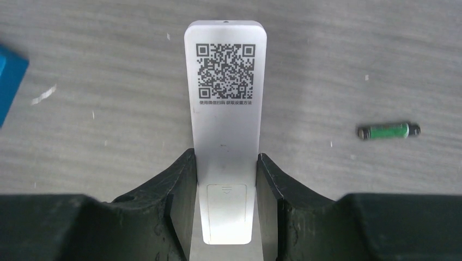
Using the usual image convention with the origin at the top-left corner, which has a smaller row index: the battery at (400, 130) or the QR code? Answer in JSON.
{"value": "the QR code"}
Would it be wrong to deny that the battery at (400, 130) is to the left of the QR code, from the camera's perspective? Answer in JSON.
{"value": "no"}
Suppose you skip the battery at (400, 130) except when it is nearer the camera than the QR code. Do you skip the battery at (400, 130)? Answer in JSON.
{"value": "yes"}
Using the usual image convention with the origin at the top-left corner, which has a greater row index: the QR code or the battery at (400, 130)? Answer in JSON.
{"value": "the battery"}
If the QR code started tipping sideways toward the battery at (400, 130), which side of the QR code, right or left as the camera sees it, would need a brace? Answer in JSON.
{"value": "right"}
